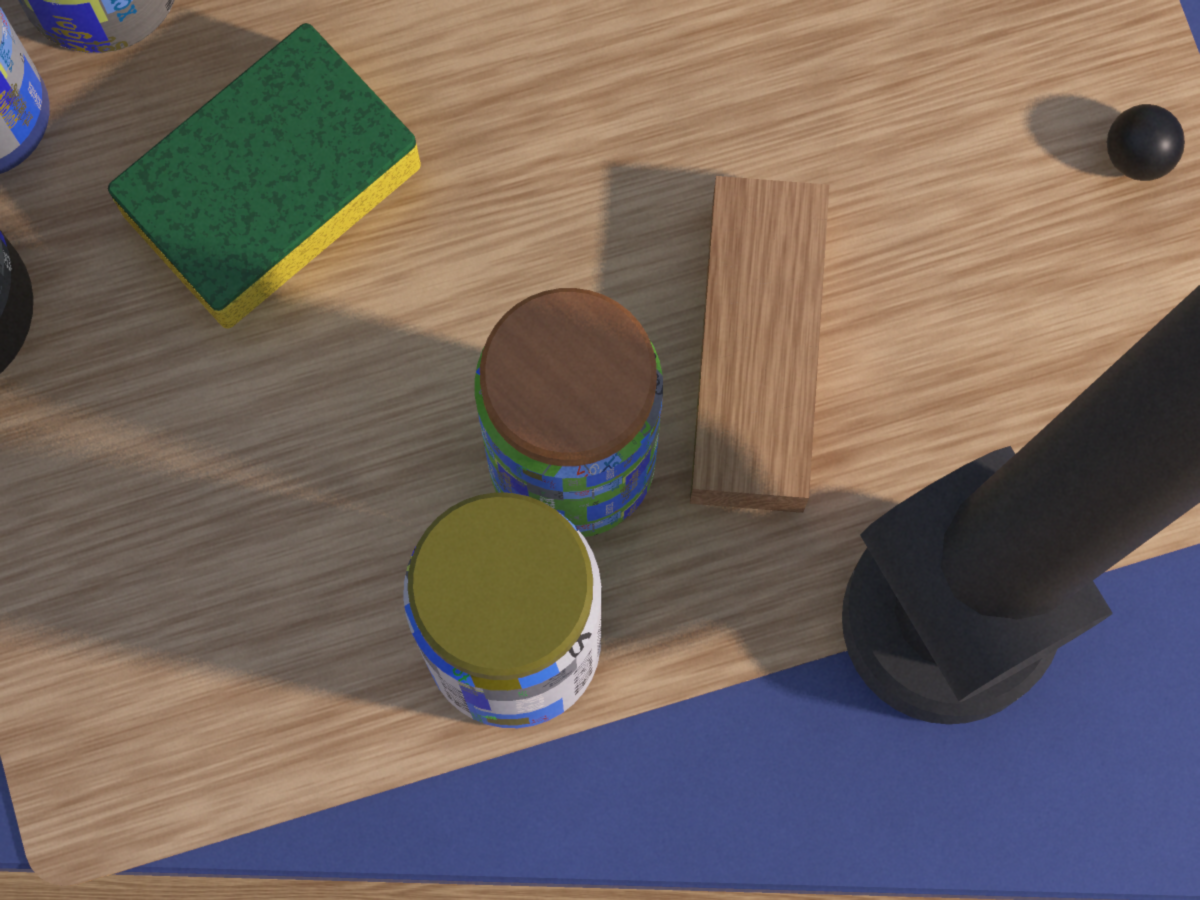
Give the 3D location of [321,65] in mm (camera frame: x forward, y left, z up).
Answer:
(1004, 109, 151)

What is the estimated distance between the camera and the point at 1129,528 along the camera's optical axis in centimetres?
75.8

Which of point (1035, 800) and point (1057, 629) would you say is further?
point (1035, 800)

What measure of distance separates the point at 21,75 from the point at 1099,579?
45.9cm

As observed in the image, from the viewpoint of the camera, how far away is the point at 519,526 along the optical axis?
2.810 feet

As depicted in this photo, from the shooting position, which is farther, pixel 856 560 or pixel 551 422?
pixel 856 560

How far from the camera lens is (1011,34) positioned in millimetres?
1042

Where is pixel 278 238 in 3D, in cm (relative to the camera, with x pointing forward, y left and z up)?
(98.9, 12.4, 8.2)

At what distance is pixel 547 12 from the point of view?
1.044 meters

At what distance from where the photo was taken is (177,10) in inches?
41.10

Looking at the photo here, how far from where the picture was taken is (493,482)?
98.2 cm

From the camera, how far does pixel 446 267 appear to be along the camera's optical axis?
102.0cm

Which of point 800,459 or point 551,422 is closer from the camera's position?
point 551,422

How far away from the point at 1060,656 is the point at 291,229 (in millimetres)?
339

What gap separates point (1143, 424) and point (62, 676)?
46.1cm

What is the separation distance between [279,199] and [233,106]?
4.2cm

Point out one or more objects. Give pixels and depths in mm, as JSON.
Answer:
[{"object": "ball", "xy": [1145, 142], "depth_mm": 1001}, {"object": "sponge", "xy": [266, 175], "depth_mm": 994}]

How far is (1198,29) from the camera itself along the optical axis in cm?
104.5
